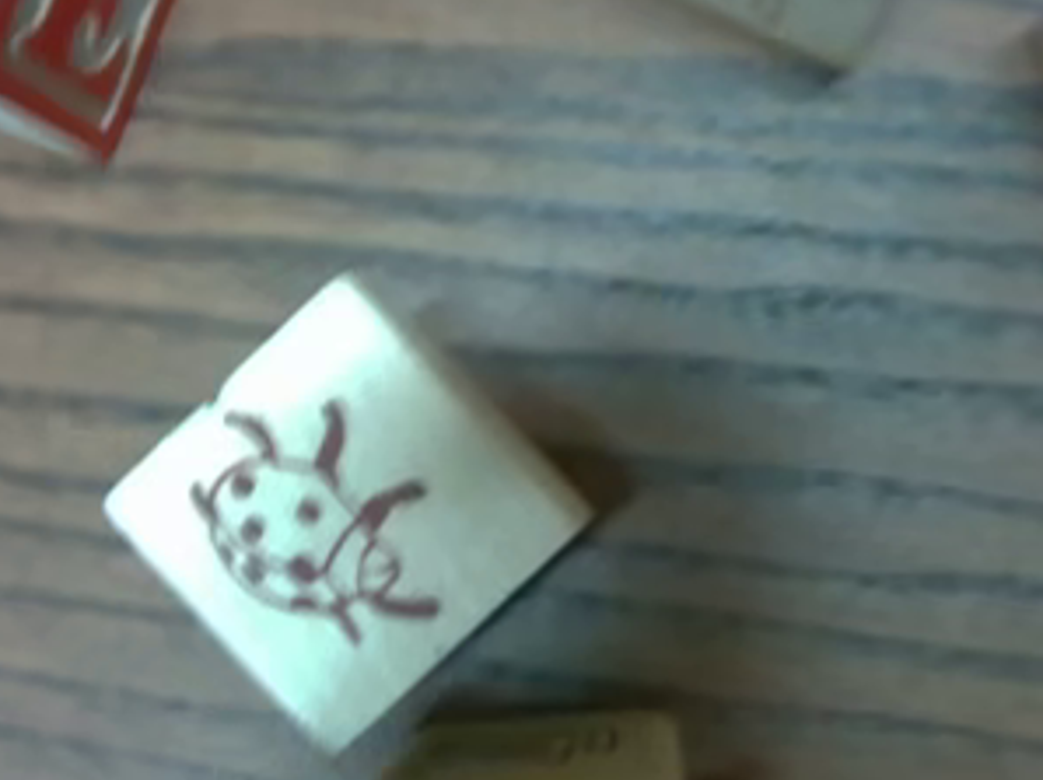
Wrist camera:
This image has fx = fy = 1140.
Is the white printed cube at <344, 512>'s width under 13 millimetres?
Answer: Nope.
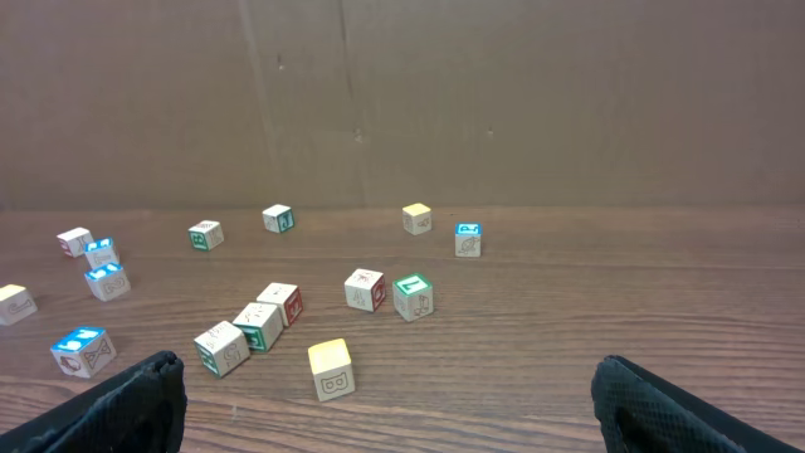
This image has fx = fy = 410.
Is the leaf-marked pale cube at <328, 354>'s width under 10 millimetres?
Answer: Nope.
